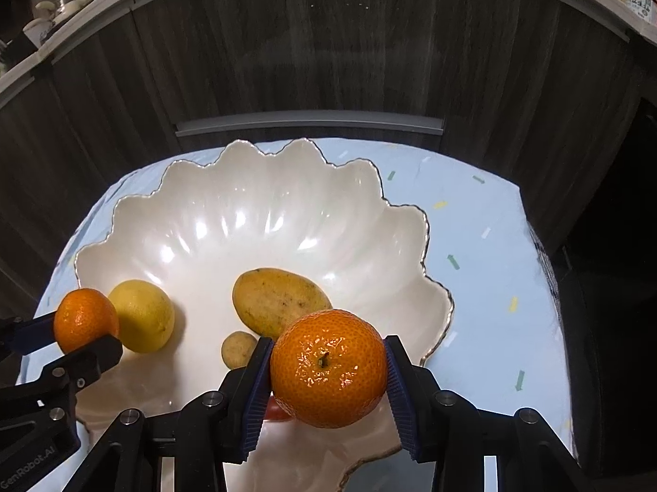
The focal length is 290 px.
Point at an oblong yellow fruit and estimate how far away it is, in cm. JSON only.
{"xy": [270, 299], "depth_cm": 17.9}
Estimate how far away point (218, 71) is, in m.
0.431
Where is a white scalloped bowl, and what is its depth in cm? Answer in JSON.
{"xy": [288, 210], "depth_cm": 24.2}
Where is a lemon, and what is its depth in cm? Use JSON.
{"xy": [144, 309], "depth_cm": 17.0}
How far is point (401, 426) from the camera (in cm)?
8.1
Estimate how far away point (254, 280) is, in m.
0.187
